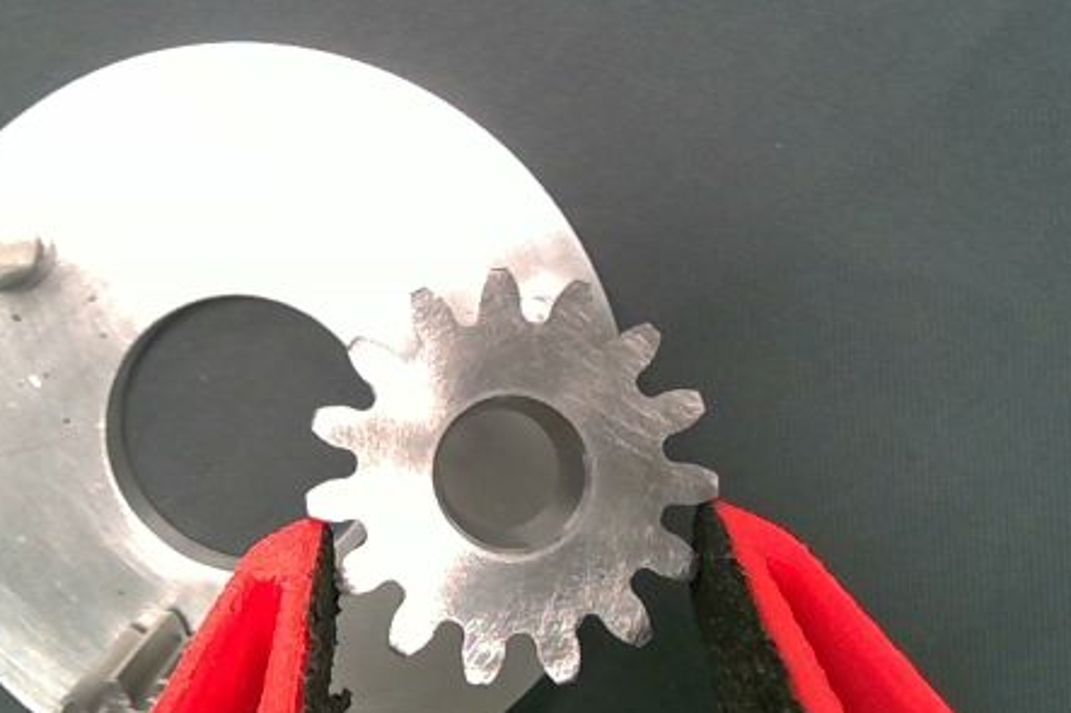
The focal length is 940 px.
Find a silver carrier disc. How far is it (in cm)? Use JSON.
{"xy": [300, 180], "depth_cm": 15.9}
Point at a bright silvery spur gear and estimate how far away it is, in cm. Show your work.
Location: (550, 569)
Opposite edges: (416, 331), (621, 638)
Size in pixels = √((621 − 416)² + (638 − 331)²) = 369 px
Physical size ≈ 3.6 cm
Depth = focal length × physical size ÷ size in pixels = 940 × 3.6 ÷ 369 = 9.2 cm
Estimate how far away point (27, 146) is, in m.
0.162
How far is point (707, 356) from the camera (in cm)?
16.4
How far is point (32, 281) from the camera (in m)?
0.164
